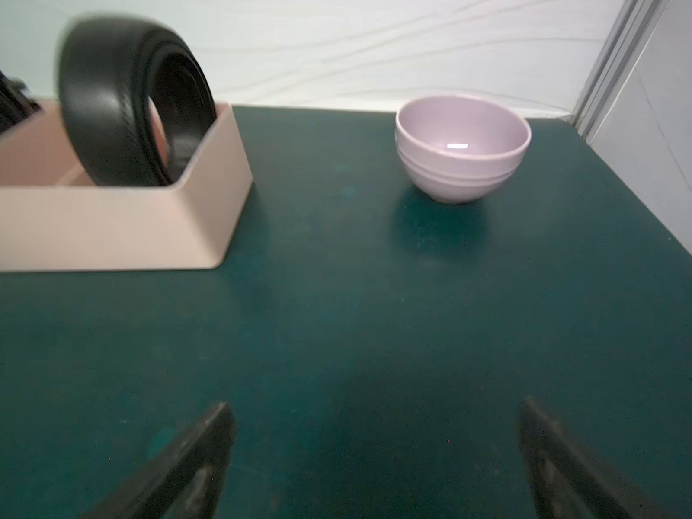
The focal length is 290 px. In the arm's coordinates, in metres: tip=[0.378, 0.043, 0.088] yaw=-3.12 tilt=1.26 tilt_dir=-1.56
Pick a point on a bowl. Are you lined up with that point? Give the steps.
Bowl: pixel (462, 137)
Spot straight below the gripper: (359, 478)
Gap right in the image ≈ 0.105 m
Gap up in the image ≈ 0.279 m
Image right, in the arm's axes = (cos(yaw), sin(yaw)) = (cos(-3.12), sin(-3.12)) = (-1.000, -0.022)
Image up, in the arm's axes = (-sin(yaw), cos(yaw)) = (0.022, -1.000)
Move = gap right × image right + gap up × image up = 0.105 × (-1.000, -0.022) + 0.279 × (0.022, -1.000) = (-0.099, -0.281) m
New position = tip + move = (0.378, 0.043) + (-0.099, -0.281) = (0.279, -0.238) m
Length of the move = √((-0.099)² + (-0.281)²) = 0.298 m
Lined up (within 0.02 m)? 0.298 ≥ 0.02, so no
